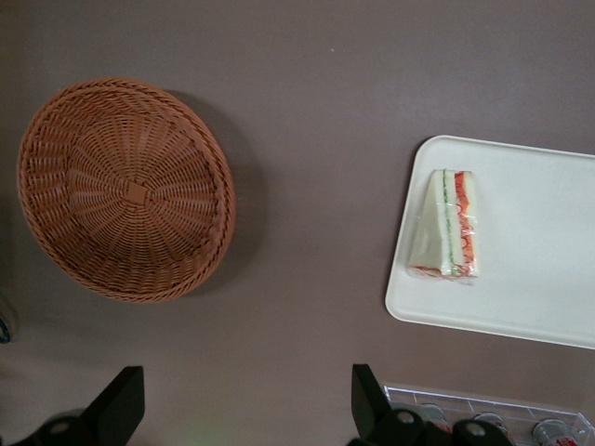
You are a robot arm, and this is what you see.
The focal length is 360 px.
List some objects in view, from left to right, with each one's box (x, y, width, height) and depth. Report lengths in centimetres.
brown wicker basket: [19, 78, 216, 225]; 49.6 cm
clear plastic container: [384, 385, 211, 61]; 55.8 cm
white tray: [386, 136, 209, 212]; 47.3 cm
wrapped sandwich: [409, 170, 71, 110]; 42.5 cm
metal can: [421, 403, 31, 30]; 56.5 cm
metal can: [474, 413, 42, 32]; 56.1 cm

